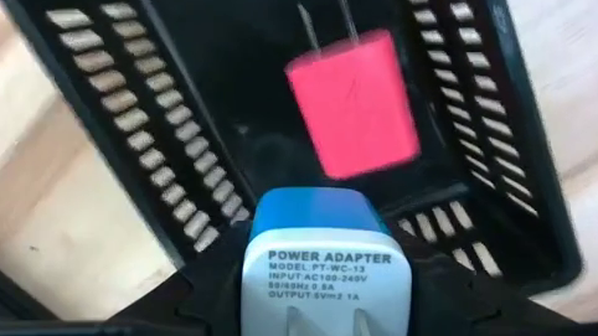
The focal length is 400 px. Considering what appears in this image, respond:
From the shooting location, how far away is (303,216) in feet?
0.29

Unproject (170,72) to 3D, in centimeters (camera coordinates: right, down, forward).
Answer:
(-5.4, -4.0, 16.5)

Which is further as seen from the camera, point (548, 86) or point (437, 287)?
point (548, 86)

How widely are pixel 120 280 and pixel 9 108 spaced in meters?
0.10

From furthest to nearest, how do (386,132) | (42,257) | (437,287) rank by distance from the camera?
(42,257)
(386,132)
(437,287)

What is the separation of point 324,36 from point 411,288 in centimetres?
11.4

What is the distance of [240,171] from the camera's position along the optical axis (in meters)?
0.18

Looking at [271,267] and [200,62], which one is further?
[200,62]

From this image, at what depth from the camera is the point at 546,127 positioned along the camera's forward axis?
0.17 m

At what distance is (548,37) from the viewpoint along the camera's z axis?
155 mm

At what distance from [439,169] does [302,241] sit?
12.4 centimetres

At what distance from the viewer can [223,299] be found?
66mm

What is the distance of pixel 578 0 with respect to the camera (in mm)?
151

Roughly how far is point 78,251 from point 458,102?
0.643 feet

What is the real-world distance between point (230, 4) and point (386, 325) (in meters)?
0.14

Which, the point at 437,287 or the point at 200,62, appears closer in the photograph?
the point at 437,287

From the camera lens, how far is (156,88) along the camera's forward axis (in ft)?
0.51

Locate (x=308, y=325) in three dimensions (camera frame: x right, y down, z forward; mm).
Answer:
(2, 31, 78)

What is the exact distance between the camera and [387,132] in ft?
0.46

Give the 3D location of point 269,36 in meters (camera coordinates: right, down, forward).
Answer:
(-0.012, -0.054, 0.165)

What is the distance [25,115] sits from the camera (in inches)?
7.25

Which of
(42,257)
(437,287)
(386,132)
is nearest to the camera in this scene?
(437,287)
